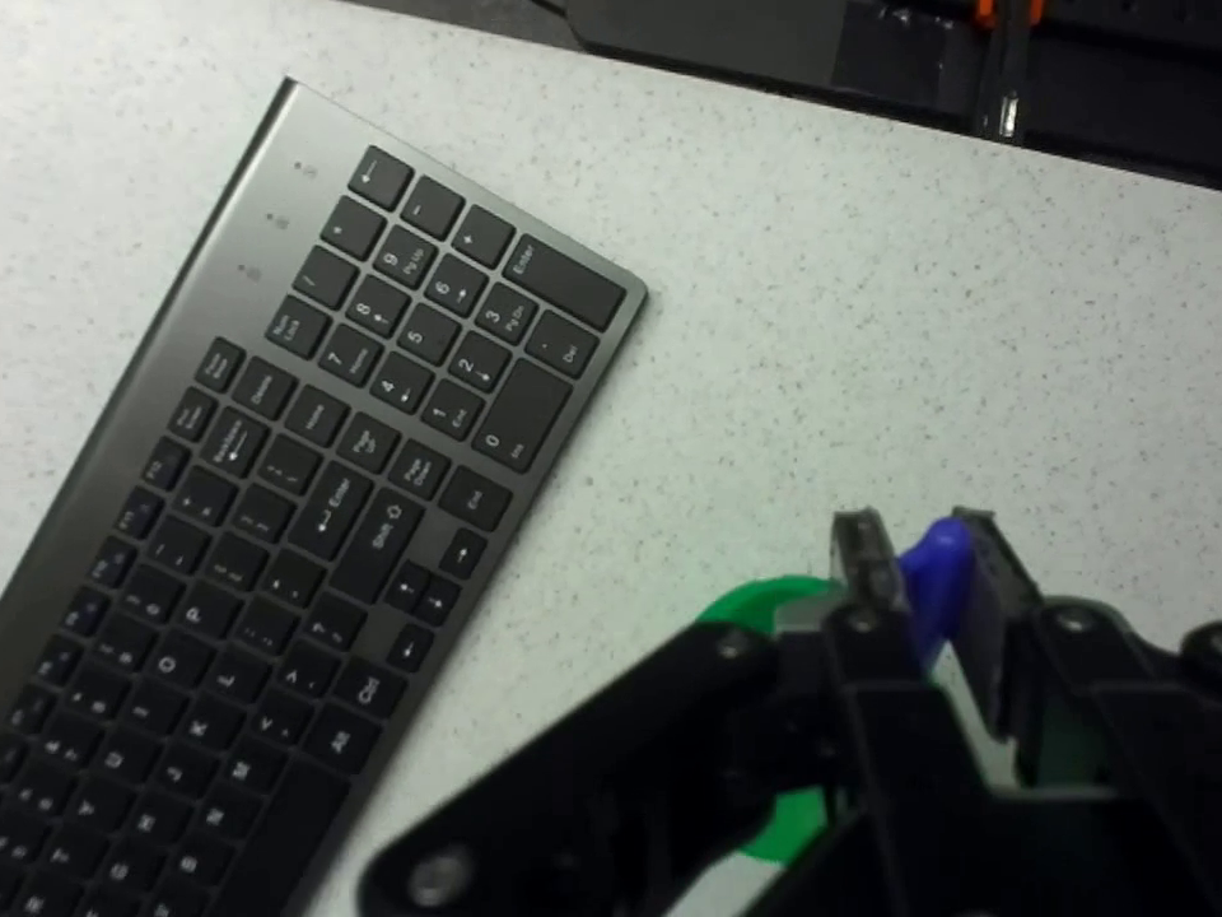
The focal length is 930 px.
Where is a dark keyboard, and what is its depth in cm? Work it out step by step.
Pixel: (303, 536)
Edge pixels: (69, 478), (432, 678)
Apparent size = √((432 − 69)² + (678 − 478)²) = 414 px
Physical size ≈ 13.7 cm
Distance = focal length × physical size / apparent size = 930 × 13.7 / 414 = 30.8 cm
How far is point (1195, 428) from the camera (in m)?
0.33
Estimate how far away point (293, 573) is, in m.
0.32
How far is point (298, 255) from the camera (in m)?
0.31
